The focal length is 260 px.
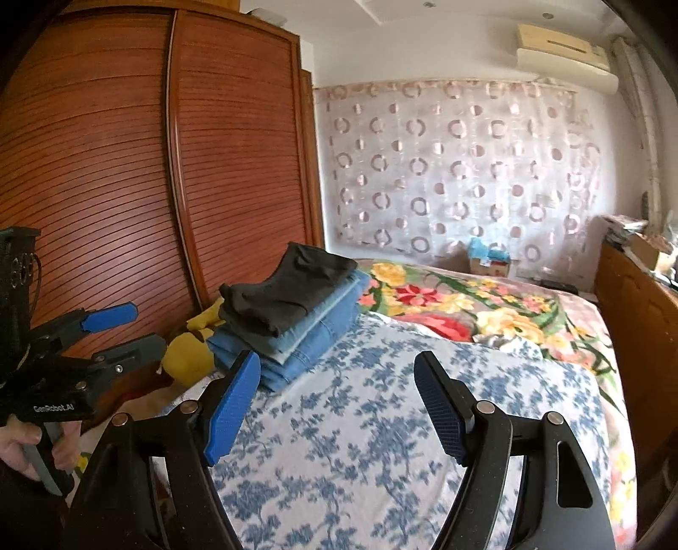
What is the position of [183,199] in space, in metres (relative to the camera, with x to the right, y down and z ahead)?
(-0.492, -0.301, 0.722)

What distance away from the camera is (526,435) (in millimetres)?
63

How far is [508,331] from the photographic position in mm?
858

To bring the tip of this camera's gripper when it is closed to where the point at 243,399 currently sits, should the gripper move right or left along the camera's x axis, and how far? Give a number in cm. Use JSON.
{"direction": "left", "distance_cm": 4.0}

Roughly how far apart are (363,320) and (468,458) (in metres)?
0.500

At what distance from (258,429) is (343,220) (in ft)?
7.133

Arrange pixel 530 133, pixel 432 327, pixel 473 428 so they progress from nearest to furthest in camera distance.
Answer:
pixel 473 428 < pixel 432 327 < pixel 530 133

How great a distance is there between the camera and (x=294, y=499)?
23.1 centimetres

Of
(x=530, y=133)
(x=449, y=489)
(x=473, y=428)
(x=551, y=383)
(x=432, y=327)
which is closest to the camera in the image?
(x=473, y=428)

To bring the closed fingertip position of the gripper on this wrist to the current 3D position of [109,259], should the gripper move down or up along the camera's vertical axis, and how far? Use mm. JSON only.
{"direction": "up", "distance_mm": 129}

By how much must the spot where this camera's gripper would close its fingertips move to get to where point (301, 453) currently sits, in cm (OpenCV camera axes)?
(-4.4, 17.0, 16.2)

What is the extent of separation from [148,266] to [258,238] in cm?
49.2

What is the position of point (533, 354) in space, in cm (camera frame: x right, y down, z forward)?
(60.2, 18.8, 62.5)

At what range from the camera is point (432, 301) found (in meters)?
1.097

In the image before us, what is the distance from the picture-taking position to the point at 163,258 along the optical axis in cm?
71.6

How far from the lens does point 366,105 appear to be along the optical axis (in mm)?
1741

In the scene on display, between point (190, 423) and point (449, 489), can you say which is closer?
point (190, 423)

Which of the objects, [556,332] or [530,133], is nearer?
[556,332]

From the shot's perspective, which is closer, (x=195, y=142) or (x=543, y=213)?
(x=195, y=142)

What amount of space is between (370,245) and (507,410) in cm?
207.7

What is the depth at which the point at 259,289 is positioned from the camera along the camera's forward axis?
42.3cm

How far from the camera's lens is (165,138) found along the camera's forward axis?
0.609m

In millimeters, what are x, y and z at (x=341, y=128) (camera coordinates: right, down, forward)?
(52, -1392, 1936)

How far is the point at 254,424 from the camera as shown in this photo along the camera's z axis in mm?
334

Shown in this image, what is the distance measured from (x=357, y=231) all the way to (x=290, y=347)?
6.678 ft

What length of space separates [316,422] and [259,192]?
3.101 ft

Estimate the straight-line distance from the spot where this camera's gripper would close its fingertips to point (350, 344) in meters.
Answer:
0.372
